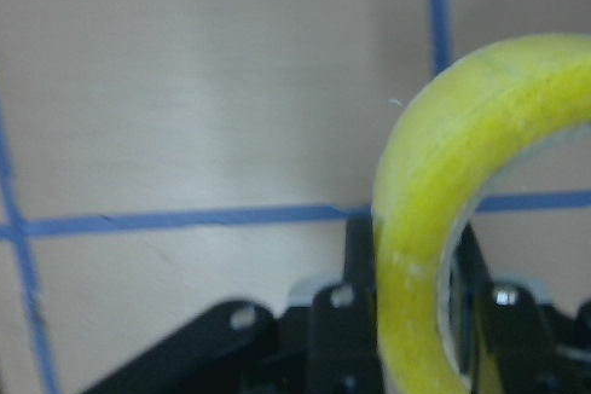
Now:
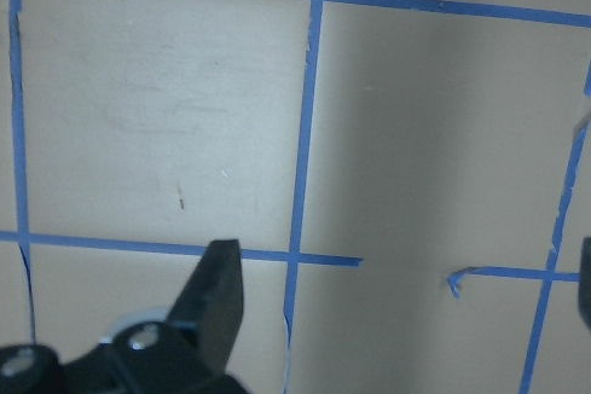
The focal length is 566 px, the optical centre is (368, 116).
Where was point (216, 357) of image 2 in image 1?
on the gripper
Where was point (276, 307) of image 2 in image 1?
out of view
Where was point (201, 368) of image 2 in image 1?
on the gripper
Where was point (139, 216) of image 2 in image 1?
out of view
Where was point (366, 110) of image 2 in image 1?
out of view
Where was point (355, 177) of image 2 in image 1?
out of view
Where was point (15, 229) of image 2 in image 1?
out of view
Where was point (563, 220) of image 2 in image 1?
out of view
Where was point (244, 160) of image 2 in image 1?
out of view
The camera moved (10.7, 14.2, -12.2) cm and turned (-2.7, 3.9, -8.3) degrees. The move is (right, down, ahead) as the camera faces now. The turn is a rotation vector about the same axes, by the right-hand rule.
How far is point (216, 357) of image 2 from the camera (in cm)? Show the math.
Match in image 1: it moves with the camera, so can't triangulate
Depth ~ 12.1 cm
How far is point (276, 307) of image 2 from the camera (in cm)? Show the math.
Match in image 1: out of view, so can't triangulate
Depth ~ 52.4 cm
